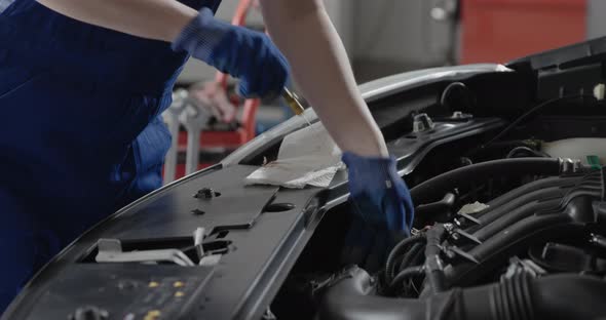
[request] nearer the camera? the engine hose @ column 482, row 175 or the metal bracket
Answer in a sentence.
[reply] It looks like the metal bracket is nearer.
